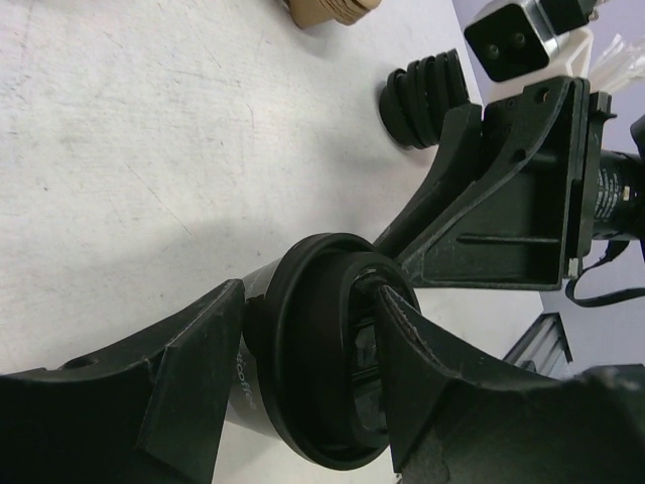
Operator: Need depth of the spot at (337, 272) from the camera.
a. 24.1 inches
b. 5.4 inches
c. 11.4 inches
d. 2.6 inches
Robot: b. 5.4 inches
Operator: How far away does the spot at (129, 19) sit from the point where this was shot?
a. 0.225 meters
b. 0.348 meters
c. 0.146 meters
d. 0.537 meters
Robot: a. 0.225 meters
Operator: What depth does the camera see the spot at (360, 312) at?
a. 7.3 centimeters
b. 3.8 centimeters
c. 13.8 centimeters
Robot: c. 13.8 centimeters
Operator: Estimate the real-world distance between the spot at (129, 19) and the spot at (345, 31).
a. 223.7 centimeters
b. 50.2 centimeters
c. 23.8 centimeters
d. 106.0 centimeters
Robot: c. 23.8 centimeters
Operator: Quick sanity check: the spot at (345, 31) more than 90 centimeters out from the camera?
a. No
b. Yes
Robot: a. No
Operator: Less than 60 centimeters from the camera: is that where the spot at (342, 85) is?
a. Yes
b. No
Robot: a. Yes
